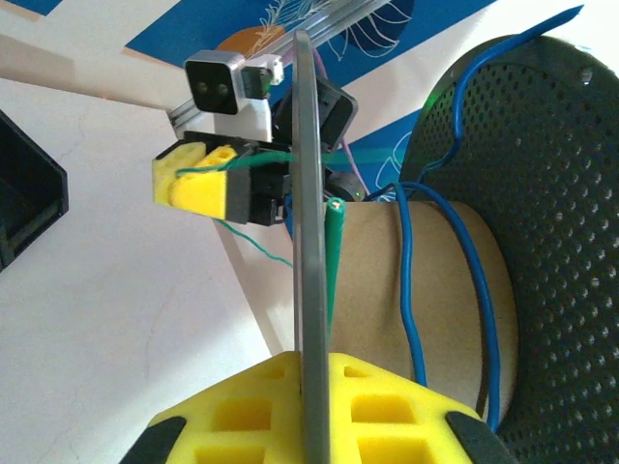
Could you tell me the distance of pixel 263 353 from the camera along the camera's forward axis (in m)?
0.83

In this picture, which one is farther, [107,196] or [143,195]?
[143,195]

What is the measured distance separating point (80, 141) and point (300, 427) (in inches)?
26.98

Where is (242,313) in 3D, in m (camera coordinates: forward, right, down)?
(0.816, -0.145, 0.176)

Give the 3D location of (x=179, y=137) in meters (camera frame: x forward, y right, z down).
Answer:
(0.905, -0.312, -0.223)

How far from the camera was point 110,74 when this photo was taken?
648mm

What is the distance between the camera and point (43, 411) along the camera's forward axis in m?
0.43

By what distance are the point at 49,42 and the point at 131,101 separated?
240 millimetres

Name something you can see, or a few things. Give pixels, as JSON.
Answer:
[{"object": "cardboard core", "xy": [456, 290]}]

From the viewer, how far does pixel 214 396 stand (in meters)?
0.07

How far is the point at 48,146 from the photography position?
556 millimetres

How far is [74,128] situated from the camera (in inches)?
24.02

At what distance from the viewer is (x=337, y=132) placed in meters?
0.37

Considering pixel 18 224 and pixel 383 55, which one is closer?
pixel 18 224

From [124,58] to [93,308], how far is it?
405 mm

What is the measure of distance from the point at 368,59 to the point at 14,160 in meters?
0.62

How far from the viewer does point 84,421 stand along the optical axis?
460mm

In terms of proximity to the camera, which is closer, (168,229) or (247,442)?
(247,442)
